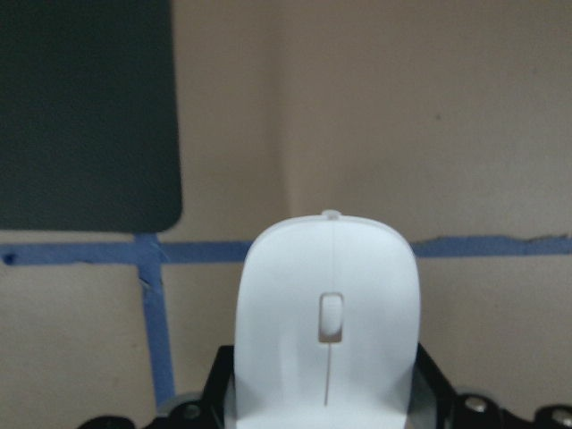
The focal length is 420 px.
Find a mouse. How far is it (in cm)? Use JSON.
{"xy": [326, 334], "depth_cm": 13.2}
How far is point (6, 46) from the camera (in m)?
0.148
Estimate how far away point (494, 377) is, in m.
0.207
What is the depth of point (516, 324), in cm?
19.8
